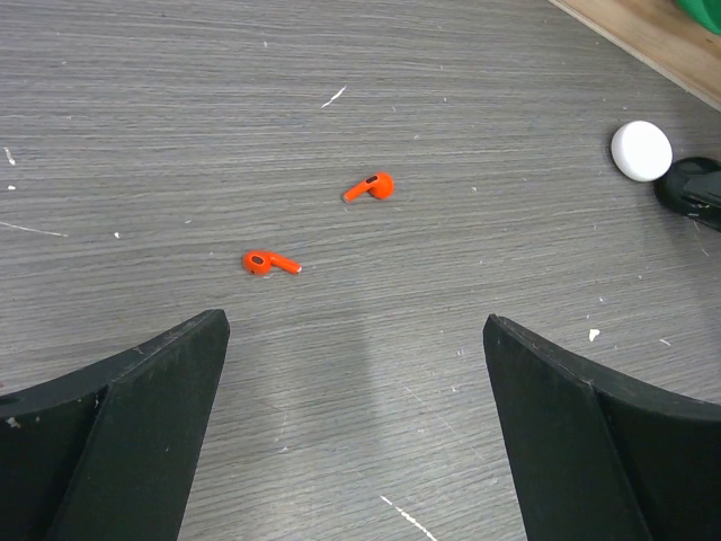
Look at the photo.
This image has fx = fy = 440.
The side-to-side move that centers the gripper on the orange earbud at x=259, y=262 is 5.4cm left.
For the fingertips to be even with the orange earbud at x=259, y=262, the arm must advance 7.6cm.
